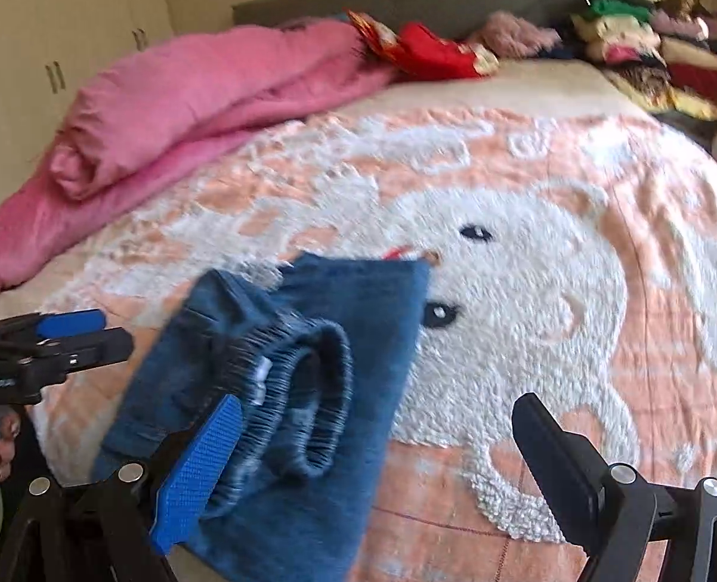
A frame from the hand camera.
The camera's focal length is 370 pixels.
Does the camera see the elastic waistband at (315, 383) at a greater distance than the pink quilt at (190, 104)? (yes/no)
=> no
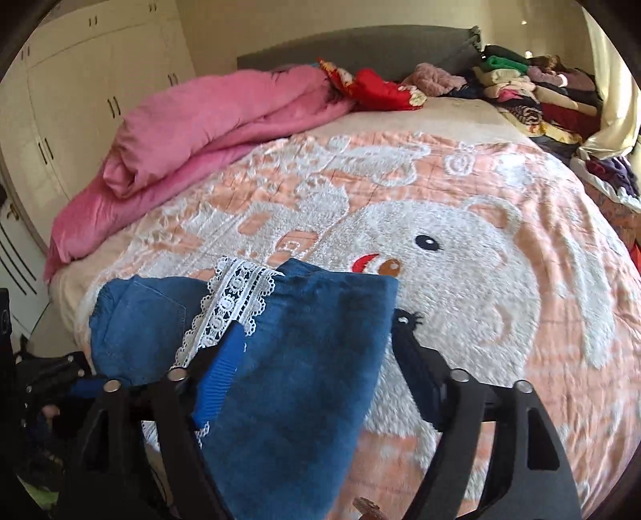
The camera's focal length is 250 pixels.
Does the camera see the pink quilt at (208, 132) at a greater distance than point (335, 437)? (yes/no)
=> yes
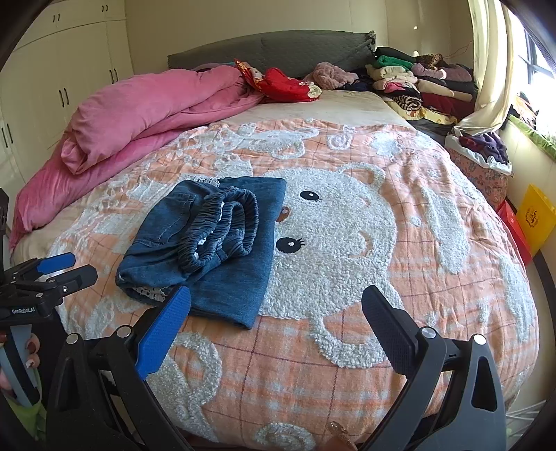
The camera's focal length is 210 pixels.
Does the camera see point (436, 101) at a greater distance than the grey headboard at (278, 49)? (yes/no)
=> no
